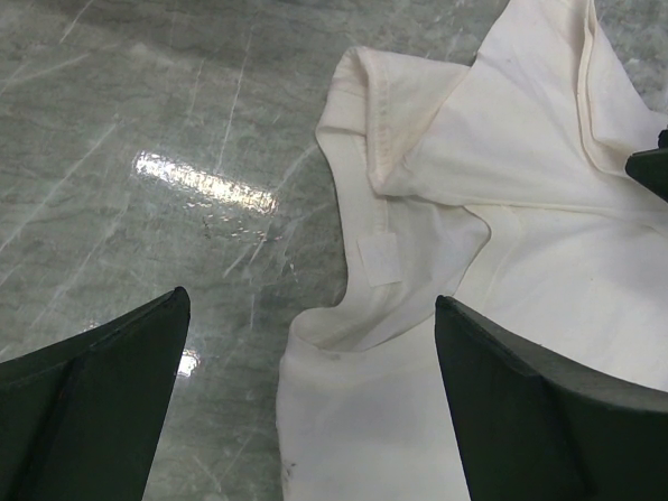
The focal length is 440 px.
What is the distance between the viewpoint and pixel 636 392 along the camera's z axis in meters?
0.073

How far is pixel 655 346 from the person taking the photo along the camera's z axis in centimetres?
30.9

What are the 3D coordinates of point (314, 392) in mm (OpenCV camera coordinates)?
(-12, 84, 257)

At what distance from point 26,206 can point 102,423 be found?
18.8cm

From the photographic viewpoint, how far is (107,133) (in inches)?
9.36

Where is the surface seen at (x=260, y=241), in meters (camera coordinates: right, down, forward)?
(-0.043, -0.005, 0.256)

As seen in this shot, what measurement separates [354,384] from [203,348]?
0.303ft

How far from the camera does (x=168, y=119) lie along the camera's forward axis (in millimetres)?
244

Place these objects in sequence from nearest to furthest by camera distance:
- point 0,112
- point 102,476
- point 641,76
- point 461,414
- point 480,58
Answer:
point 102,476 < point 461,414 < point 0,112 < point 480,58 < point 641,76

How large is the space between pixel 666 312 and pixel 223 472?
0.317m

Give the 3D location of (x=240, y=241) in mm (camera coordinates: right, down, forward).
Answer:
(-54, -5, 253)

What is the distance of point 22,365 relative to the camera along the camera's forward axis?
0.273 feet

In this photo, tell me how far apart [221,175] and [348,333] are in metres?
0.117

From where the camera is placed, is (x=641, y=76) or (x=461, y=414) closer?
(x=461, y=414)

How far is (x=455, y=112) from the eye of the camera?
0.262m

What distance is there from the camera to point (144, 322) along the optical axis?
0.372ft

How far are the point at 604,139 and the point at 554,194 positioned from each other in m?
0.049

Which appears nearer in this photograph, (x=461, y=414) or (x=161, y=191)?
(x=461, y=414)

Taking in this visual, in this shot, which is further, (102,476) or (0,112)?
(0,112)

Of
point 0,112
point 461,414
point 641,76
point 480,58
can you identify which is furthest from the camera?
point 641,76

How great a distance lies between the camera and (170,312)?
0.431 ft

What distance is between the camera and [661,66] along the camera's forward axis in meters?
0.312

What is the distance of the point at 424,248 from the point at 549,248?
91 mm
